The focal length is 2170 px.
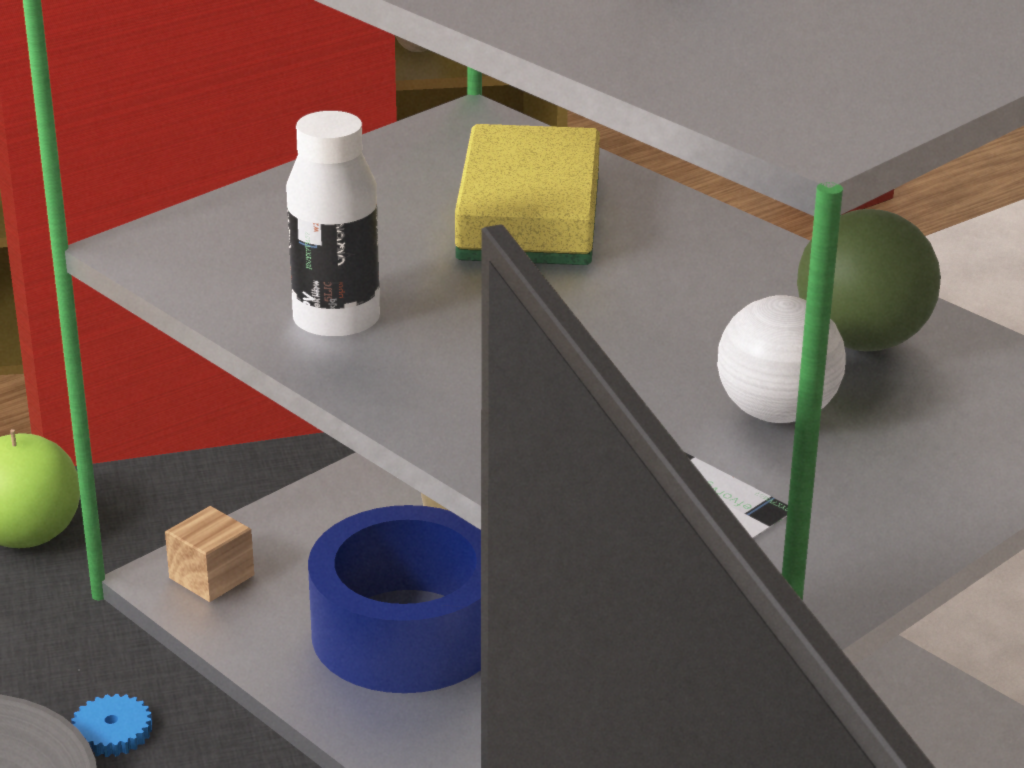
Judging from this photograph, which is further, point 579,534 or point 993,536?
point 993,536

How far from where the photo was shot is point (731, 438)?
37.95 inches

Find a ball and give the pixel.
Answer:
(773, 358)

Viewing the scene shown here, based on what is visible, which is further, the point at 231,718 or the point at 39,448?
the point at 39,448

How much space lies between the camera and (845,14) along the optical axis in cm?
83.4

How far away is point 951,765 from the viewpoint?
1.094 m

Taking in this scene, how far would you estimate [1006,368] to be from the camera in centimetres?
101.7

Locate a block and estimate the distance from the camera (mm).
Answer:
(210, 553), 1188 mm

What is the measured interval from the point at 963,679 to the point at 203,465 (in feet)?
1.585

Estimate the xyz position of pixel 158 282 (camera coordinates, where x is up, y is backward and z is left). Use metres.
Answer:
(0.051, -1.082, 0.176)

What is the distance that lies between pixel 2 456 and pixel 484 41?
1.773 ft

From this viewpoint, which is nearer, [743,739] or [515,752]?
[743,739]

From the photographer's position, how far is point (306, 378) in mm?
1005

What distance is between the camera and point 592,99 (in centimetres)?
77.4

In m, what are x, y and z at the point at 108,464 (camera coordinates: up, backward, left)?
(-0.050, -1.342, 0.250)

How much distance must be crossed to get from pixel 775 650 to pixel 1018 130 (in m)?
3.456

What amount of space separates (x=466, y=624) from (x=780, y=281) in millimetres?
241

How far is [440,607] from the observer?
3.683 ft

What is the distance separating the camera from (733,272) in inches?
43.13
